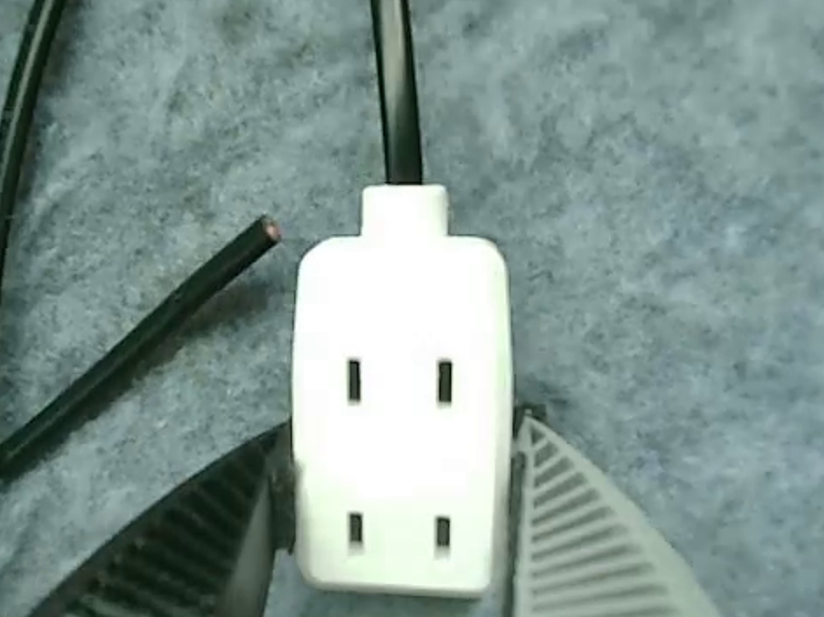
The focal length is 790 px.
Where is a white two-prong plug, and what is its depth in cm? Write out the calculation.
Pixel: (401, 322)
Edge pixels: (402, 186), (402, 593)
Size in pixels = 593 - 186 = 407 px
Real size ~ 5.6 cm
Depth = focal length * real size / size in pixels = 790 * 5.6 / 407 = 10.9 cm
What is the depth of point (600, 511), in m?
0.100
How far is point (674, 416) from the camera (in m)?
0.126
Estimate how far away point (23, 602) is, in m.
0.138
